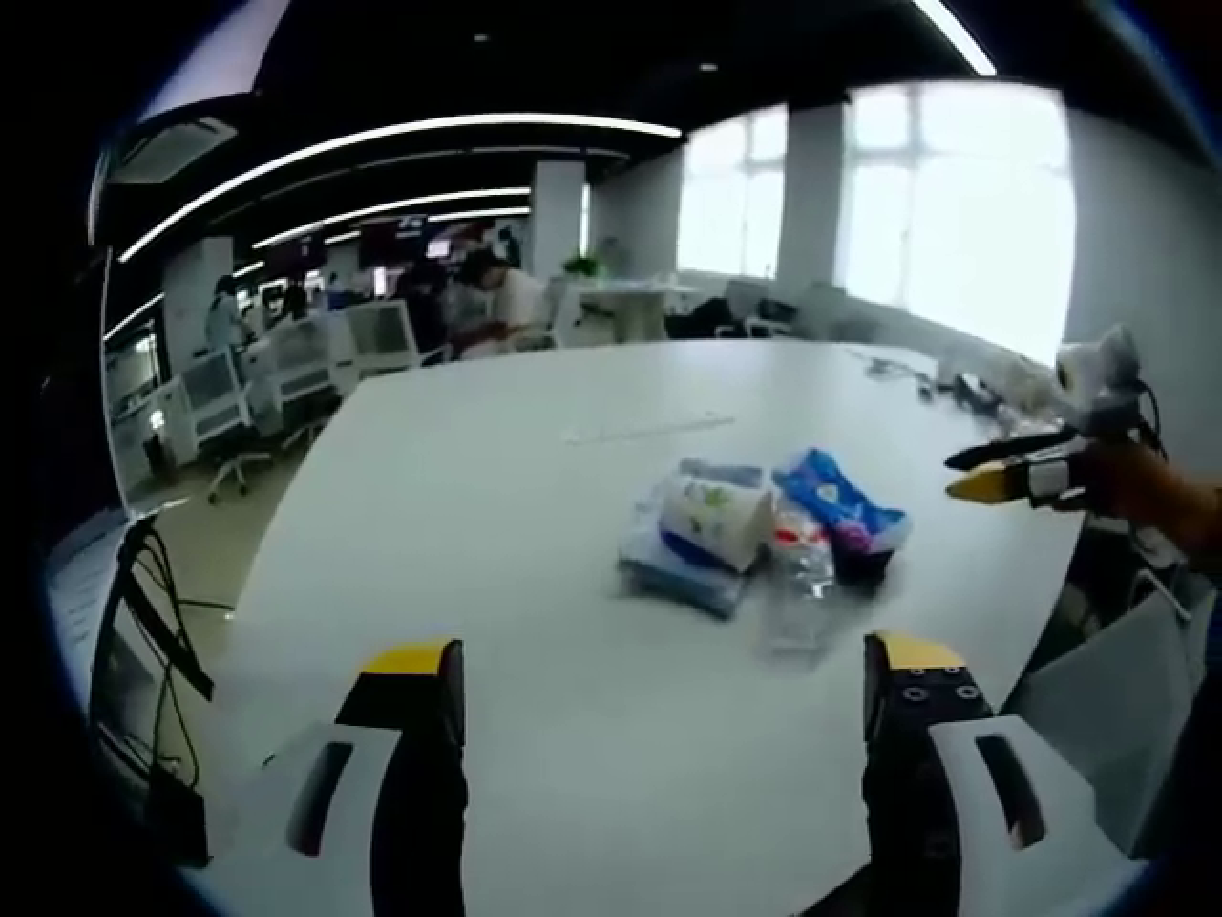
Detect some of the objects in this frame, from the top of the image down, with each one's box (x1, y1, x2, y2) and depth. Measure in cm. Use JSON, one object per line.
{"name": "green potted plant", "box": [563, 252, 601, 277], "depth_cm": 337.6}
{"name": "white office chair", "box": [508, 277, 582, 353], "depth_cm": 233.8}
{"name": "white office chair", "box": [726, 279, 769, 321], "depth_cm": 294.2}
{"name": "white office chair", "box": [342, 300, 451, 380], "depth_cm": 178.0}
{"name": "blue snack bag", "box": [773, 449, 911, 556], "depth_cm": 37.9}
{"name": "blue tissue pack", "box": [619, 458, 764, 619], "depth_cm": 33.8}
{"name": "clear plastic bottle", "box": [768, 499, 836, 651], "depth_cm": 29.2}

